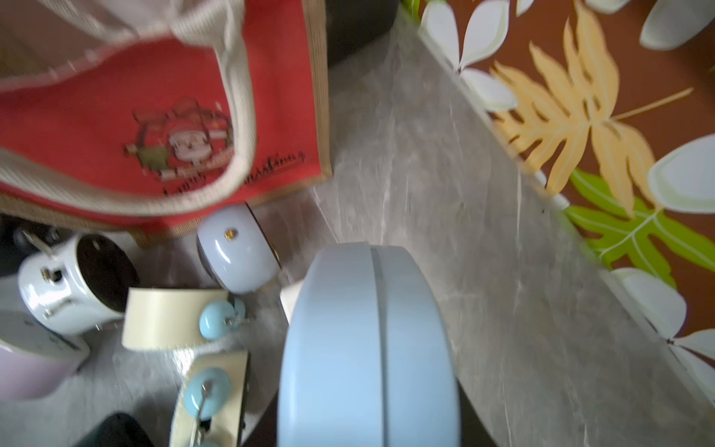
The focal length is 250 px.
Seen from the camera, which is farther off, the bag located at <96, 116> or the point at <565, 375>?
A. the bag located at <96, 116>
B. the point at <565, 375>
B
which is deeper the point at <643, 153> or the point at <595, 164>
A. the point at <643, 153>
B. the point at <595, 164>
B
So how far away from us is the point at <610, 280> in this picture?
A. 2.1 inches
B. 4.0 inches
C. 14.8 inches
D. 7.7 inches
C
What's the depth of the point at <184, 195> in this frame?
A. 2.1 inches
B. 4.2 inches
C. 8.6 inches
C
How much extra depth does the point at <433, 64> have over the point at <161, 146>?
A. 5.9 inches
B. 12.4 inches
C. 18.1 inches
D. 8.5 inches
D
